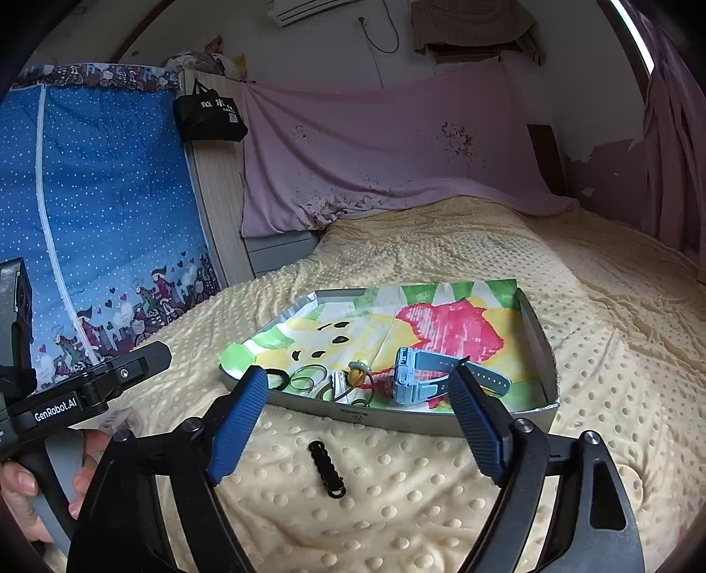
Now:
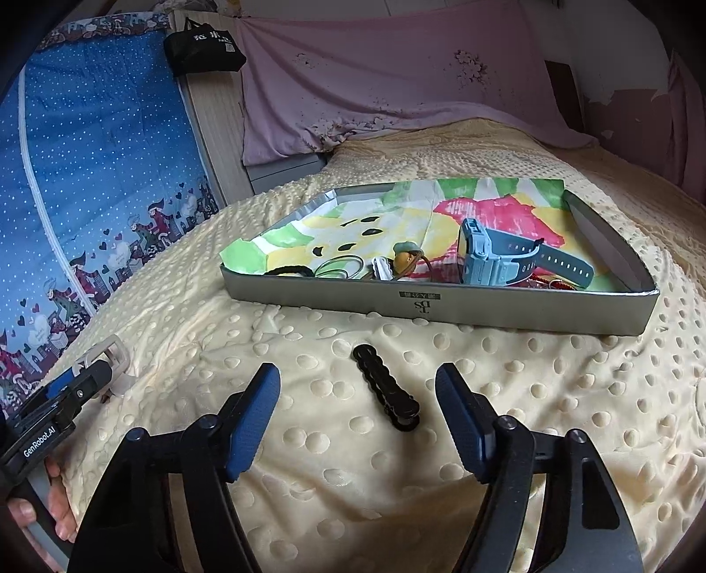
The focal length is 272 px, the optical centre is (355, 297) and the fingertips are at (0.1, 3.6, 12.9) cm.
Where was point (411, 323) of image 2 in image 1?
[352, 427]
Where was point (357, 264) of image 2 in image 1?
[322, 373]
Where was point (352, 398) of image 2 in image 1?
[304, 475]
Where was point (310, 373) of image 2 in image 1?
[279, 457]
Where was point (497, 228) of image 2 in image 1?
[442, 338]
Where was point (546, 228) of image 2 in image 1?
[492, 331]
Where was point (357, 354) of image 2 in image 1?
[311, 447]
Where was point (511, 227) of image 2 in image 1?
[459, 333]
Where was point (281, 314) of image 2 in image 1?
[264, 411]
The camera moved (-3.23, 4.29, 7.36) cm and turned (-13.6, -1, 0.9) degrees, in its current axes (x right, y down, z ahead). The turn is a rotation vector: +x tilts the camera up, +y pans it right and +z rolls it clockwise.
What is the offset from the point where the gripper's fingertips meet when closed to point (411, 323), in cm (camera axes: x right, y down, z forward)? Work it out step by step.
Match in image 1: (352, 427)
Lens distortion: small
With the camera's turn undone = (352, 427) rotated by (13.6, 1, -0.9) degrees = (358, 355)
Shift in x = 358 - 411 = -53 px
Pixels from centre = 358 - 355 = 3 px
Depth = (focal length * move right - pixels from centre * move ahead) / shift = (272 * (-3.23) - 3 * 7.36) / (-53) = (-878.56 - 22.08) / (-53) = -900.64 / (-53) = 17.0 cm
Right of the camera = (x - centre x) * depth / focal length = (411 - 355) * 17.0 / 272 = 3.5 cm
Down from the camera = (y - centre y) * depth / focal length = (323 - 297) * 17.0 / 272 = 1.6 cm
From the fingertips = (right, down, depth) - fingertips = (3.5, 1.6, 17.0) - (0.1, 3.6, 12.9) = (3.4, -2.0, 4.1) cm
Between the fingers? no
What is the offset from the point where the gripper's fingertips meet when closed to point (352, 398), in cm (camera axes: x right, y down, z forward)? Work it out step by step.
Match in image 1: (304, 475)
Lens distortion: too large to triangulate
Estimated depth ~ 13.0 cm
Right of the camera ~ -0.2 cm
Down from the camera ~ 5.1 cm
From the fingertips = (right, down, depth) - fingertips = (-0.2, 5.1, 13.0) - (0.1, 3.6, 12.9) = (-0.3, 1.5, 0.1) cm
Between the fingers? maybe
